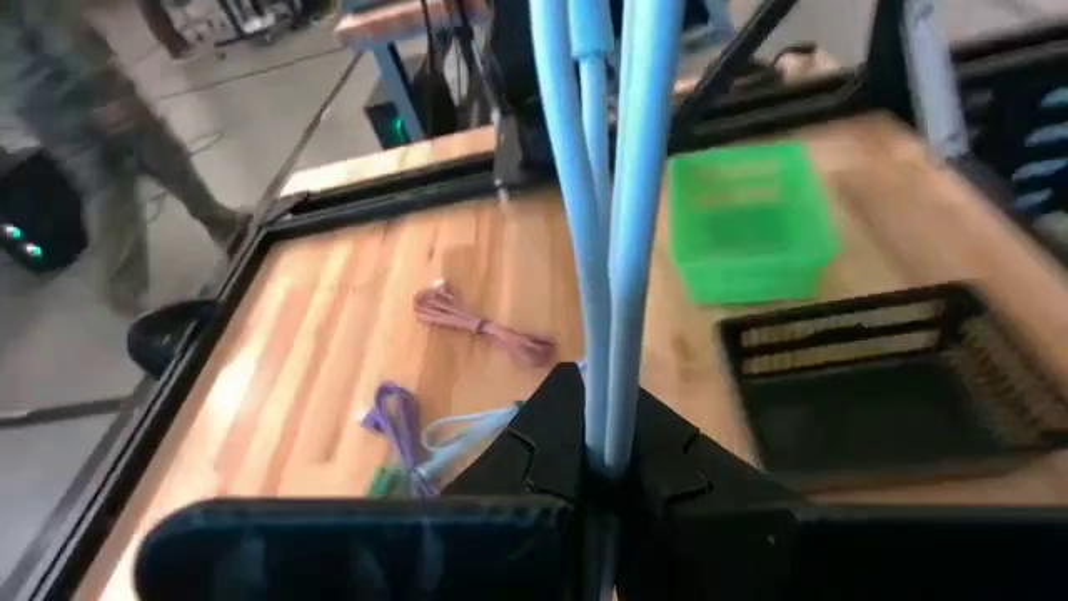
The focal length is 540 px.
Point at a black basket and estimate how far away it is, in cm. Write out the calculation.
Location: (895, 389)
Opposite edges: (882, 294), (912, 478)
Size in the image = √((912 - 882)² + (478 - 294)²) = 186 px
Actual size ≈ 11.5 cm
Distance from the camera = focal length × actual size / size in the image = 540 × 11.5 / 186 = 33.4 cm
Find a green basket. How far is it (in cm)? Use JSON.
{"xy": [755, 236], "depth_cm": 49.2}
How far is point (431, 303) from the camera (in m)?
0.54
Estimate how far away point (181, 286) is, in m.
2.40
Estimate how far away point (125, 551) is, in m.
0.41
